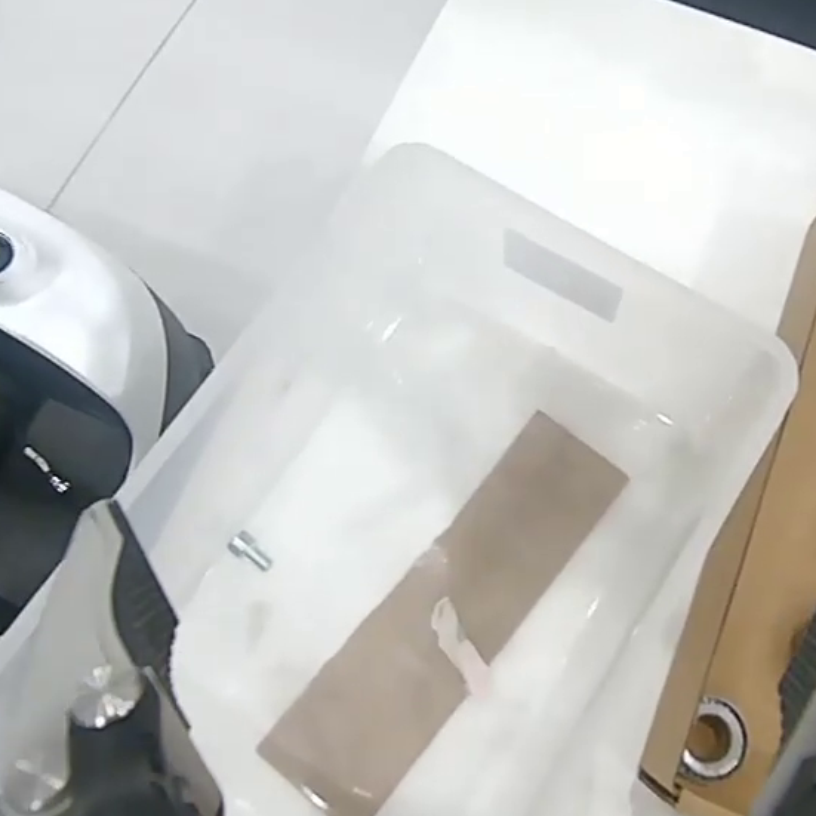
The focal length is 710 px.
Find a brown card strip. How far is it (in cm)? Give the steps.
Location: (378, 702)
Edge pixels: (307, 791), (582, 444)
Apparent span = √((582 - 307)² + (791 - 444)²) = 443 px
Physical span ≈ 21.5 cm
Distance = focal length · physical span / apparent span = 710 · 21.5 / 443 = 34.5 cm
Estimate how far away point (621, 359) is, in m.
0.362
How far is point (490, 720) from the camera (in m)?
0.335
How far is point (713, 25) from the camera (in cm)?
45.0
